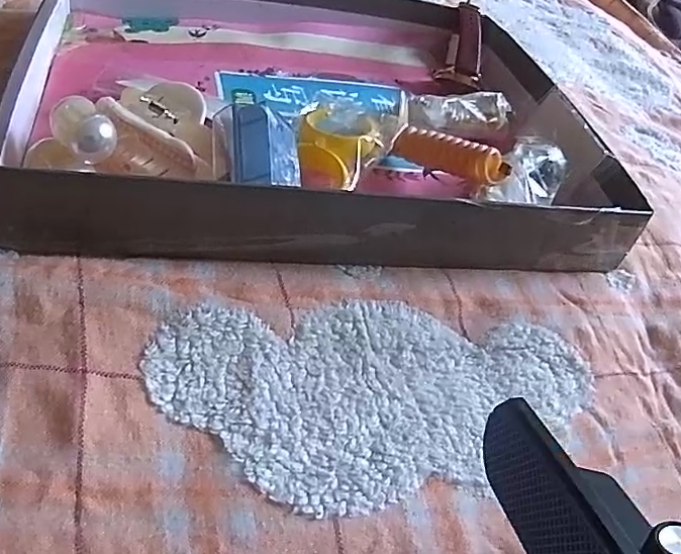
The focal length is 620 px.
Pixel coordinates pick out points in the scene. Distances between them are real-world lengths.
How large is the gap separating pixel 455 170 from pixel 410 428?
0.419ft

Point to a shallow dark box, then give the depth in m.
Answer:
(309,240), 0.243 m

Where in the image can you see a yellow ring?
(320, 159)

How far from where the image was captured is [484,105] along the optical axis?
0.347 metres

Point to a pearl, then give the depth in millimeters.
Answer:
(94, 136), 216 millimeters

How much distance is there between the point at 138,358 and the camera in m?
0.201

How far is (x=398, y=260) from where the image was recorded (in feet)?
0.868

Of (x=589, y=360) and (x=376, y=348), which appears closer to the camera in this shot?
(x=376, y=348)

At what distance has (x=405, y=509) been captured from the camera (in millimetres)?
195

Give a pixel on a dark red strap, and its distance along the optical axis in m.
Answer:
[465,48], 0.375 m

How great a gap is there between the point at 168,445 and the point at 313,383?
0.057m

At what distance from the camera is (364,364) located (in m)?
0.232

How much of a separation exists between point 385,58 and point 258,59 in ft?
0.314

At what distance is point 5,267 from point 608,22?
2.233 ft

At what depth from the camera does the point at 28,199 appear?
198mm

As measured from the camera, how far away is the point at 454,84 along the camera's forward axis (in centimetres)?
40.6

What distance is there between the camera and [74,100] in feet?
0.726

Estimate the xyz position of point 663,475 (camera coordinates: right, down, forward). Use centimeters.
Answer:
(14.0, 8.4, 23.1)

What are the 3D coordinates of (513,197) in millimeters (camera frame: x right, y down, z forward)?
(81, -35, 280)

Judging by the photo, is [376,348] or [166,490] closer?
[166,490]

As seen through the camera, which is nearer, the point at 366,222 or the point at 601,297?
the point at 366,222
